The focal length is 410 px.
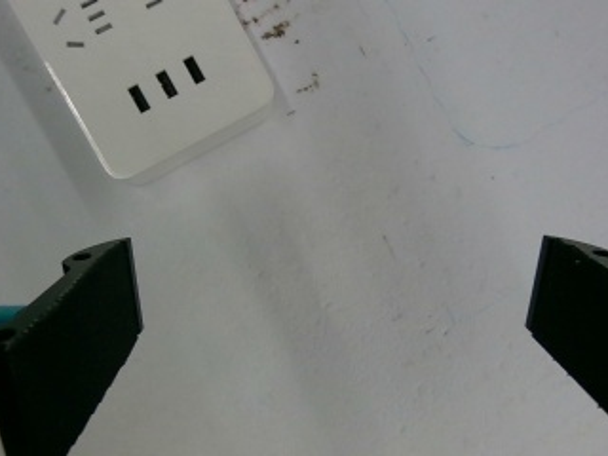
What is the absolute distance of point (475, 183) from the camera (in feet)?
0.765

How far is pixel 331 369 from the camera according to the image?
0.226 meters

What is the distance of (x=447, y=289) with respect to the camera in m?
0.233

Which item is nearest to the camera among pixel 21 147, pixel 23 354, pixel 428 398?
pixel 23 354

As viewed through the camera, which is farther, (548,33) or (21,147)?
(548,33)

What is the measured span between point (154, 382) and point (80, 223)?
0.092 meters

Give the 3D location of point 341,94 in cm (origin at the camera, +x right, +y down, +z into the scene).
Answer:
(2.0, -7.2, 22.2)

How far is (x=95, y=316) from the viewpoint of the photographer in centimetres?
8.0

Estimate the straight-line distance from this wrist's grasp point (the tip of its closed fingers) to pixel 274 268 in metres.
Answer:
0.111

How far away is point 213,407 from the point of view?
0.219 m

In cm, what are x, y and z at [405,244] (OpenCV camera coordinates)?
(5.6, 0.9, 22.9)

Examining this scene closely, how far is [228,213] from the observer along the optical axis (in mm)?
217

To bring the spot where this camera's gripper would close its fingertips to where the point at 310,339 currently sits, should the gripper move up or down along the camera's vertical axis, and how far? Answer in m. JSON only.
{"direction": "down", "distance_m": 0.054}

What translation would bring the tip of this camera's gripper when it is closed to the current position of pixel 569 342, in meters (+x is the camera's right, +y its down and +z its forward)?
(0.051, 0.018, -0.025)

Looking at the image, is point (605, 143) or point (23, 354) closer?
point (23, 354)

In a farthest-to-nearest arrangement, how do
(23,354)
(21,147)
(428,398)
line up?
1. (428,398)
2. (21,147)
3. (23,354)

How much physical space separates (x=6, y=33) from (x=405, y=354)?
26.8 cm

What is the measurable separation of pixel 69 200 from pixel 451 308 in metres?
0.213

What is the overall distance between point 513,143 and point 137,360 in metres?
0.237

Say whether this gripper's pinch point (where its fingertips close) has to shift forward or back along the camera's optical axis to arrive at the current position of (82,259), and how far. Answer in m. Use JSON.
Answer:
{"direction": "back", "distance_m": 0.027}

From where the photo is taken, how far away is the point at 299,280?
223 millimetres

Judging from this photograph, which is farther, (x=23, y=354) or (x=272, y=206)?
(x=272, y=206)

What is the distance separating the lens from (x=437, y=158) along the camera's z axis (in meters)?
0.230

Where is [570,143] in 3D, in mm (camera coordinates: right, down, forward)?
(152, -48, 239)

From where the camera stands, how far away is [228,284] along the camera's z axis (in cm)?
21.8

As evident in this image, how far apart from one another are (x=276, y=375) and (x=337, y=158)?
121 millimetres

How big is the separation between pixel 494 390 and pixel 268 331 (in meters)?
0.134
